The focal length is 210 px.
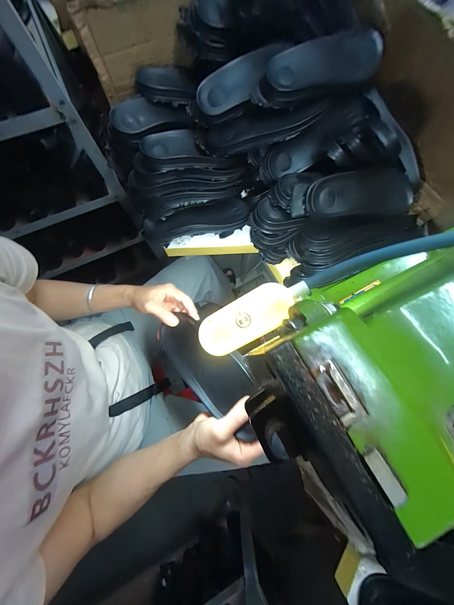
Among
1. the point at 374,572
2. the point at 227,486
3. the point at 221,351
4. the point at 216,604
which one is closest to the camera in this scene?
the point at 221,351

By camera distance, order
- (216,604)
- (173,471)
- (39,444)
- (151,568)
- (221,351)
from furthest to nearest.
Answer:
1. (151,568)
2. (216,604)
3. (173,471)
4. (39,444)
5. (221,351)

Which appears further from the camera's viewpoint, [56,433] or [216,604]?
[216,604]

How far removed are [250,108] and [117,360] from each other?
1.783 ft

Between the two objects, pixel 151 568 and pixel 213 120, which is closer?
pixel 213 120

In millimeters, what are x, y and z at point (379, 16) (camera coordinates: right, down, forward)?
(266, -501, 363)

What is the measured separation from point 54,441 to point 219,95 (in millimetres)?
601

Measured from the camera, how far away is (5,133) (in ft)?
1.553

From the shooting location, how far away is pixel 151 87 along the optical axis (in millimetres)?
413

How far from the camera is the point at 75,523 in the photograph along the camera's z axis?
0.878 ft

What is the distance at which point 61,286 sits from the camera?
0.395 m

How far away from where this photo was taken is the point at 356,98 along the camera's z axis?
0.411 m

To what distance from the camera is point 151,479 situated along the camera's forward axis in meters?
0.292

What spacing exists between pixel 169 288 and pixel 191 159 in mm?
260

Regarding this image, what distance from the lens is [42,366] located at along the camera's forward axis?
0.232m

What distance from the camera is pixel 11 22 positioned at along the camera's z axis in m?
0.348

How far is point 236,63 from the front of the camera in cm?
37.6

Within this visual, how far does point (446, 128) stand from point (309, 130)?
0.237m

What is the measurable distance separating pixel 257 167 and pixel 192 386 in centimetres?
45.3

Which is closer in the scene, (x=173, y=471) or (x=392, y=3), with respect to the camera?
(x=173, y=471)

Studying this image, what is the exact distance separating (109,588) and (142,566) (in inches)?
5.32

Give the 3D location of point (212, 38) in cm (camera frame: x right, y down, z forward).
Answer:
(-2.8, -50.8, 39.9)

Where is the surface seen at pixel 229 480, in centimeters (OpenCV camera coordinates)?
(1.2, 87.5, 101.9)
